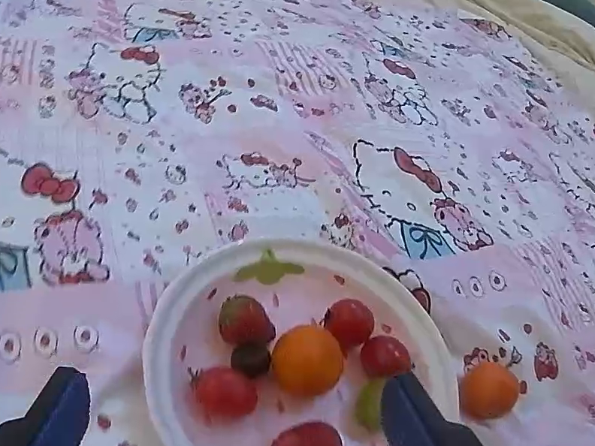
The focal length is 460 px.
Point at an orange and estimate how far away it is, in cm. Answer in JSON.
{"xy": [308, 360], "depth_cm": 25.1}
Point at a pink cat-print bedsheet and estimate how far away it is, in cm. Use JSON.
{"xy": [81, 134], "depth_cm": 35.2}
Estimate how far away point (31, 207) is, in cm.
29.3
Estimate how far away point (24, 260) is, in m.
0.258
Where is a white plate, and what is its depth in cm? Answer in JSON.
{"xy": [438, 360], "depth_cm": 28.5}
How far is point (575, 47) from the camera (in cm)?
68.0
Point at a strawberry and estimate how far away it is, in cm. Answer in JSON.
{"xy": [244, 320], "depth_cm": 27.1}
